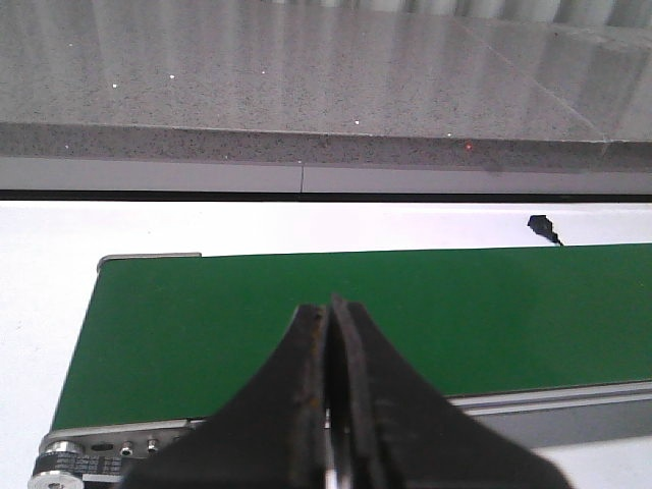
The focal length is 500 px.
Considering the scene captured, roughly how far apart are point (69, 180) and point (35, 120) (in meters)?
0.077

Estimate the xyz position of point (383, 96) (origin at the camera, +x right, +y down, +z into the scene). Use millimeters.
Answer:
(77, -170, 678)

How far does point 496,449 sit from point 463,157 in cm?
57.5

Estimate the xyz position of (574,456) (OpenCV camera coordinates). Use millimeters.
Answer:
(184, 175, 374)

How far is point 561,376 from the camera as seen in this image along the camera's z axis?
34.7 cm

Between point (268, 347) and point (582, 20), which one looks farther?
point (582, 20)

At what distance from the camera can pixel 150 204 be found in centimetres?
59.0

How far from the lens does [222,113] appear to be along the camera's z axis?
587mm

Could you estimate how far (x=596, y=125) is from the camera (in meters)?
0.654

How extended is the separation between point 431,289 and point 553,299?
100 millimetres

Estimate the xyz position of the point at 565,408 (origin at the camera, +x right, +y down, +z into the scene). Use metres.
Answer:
(0.165, 0.129, 0.349)

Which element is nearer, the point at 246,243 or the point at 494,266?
the point at 494,266

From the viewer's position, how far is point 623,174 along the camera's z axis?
2.212ft

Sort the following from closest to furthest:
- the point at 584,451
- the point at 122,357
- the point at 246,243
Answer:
the point at 122,357
the point at 584,451
the point at 246,243

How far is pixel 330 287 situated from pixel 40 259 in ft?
0.993

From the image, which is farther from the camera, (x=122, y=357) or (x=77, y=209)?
(x=77, y=209)

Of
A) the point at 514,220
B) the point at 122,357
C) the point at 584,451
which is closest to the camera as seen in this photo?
the point at 122,357

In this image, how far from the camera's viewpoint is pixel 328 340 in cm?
11.5

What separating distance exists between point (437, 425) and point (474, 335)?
32.4 cm

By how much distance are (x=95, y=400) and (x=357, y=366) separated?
271 millimetres

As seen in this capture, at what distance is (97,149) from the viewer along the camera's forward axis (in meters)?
0.551

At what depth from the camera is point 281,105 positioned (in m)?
0.621

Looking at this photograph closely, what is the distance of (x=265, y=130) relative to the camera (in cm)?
55.9
